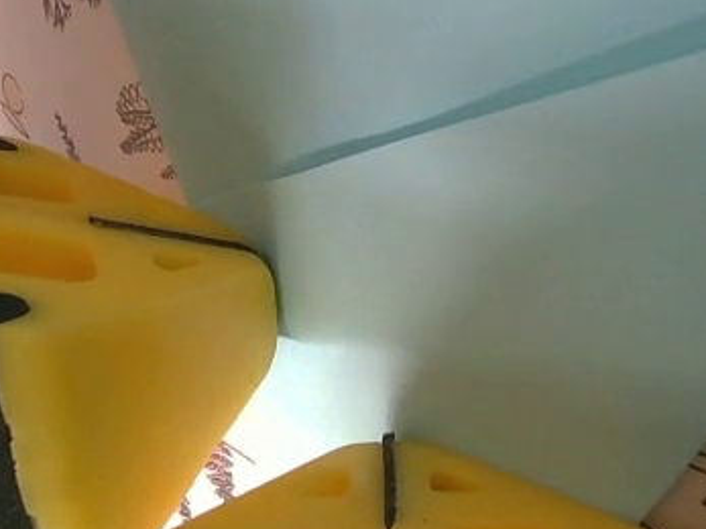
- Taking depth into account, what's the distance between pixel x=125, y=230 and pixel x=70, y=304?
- 2.1 cm
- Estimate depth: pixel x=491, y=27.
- 6.5 cm
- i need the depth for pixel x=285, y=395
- 10.9 cm
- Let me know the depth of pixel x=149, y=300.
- 7.8 cm
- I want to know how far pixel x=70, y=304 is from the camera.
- 7.1 cm
